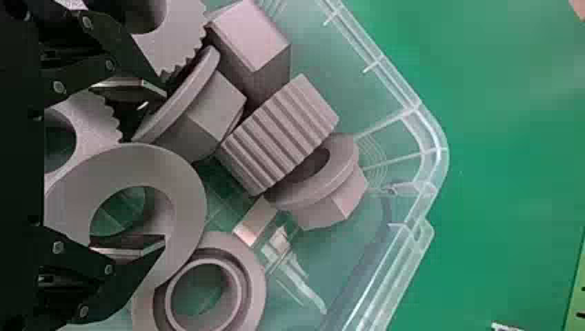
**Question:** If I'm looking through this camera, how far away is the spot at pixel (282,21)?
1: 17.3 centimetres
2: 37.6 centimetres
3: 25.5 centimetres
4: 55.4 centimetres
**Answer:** 3

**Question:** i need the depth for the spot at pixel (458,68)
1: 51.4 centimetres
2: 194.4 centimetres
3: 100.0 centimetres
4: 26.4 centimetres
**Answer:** 1

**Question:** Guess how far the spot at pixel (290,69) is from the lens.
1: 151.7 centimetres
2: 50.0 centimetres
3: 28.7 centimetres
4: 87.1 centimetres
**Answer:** 3

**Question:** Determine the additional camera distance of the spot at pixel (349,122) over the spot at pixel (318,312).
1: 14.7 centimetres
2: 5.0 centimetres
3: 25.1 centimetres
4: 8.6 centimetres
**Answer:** 4

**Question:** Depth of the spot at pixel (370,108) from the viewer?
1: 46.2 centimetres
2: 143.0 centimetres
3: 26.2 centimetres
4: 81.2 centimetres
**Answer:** 3

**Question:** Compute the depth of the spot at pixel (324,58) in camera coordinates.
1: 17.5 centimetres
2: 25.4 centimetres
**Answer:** 2

